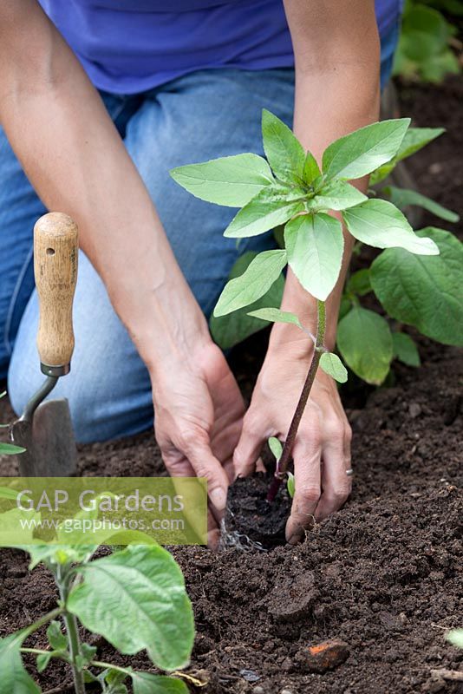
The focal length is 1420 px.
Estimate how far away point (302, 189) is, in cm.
116.2
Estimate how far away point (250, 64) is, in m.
1.676
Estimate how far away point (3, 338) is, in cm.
176.2
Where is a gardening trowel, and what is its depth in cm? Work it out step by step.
Position in the image: (52, 353)
Edge pixels: (44, 475), (57, 212)
Span in pixels = sqrt((57 - 44)^2 + (475 - 212)^2) = 263 px
True span ≈ 24.4 cm
Depth = focal length * true span / span in pixels = 1420 * 24.4 / 263 = 131.7 cm
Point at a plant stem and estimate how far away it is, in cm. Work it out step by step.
Position in the image: (300, 403)
Edge pixels: (270, 502), (322, 301)
Span in pixels = sqrt((322 - 270)^2 + (502 - 301)^2) = 208 px
True span ≈ 18.2 cm
Depth = focal length * true span / span in pixels = 1420 * 18.2 / 208 = 124.2 cm
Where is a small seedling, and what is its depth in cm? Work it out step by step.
Position in the image: (303, 225)
Edge pixels: (271, 499), (309, 152)
Span in pixels = sqrt((309 - 271)^2 + (499 - 152)^2) = 349 px
True span ≈ 28.0 cm
Depth = focal length * true span / span in pixels = 1420 * 28.0 / 349 = 113.9 cm
